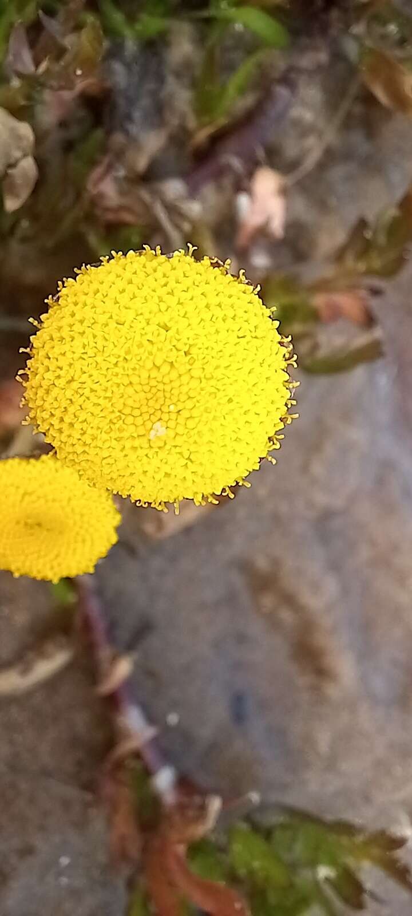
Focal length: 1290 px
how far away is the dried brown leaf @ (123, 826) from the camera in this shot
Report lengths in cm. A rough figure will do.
Maybe 7 centimeters.

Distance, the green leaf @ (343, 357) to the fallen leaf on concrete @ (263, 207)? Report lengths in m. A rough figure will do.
That's roughly 0.01 meters.

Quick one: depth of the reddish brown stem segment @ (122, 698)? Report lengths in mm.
Approximately 69 millimeters.

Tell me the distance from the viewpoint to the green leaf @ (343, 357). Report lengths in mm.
Roughly 63 millimeters from the viewpoint.

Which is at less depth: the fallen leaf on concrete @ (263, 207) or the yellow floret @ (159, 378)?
The yellow floret sits closer.

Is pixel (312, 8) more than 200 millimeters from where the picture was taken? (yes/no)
no

